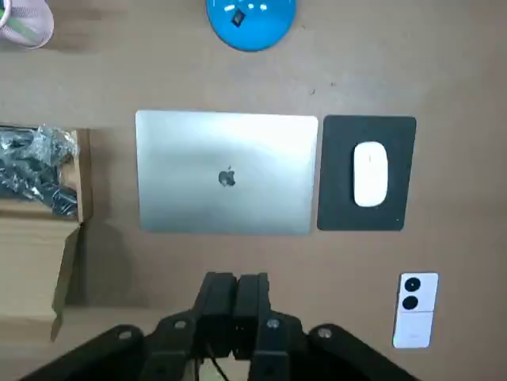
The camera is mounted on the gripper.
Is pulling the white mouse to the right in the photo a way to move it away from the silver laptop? yes
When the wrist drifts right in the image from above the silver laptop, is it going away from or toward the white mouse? toward
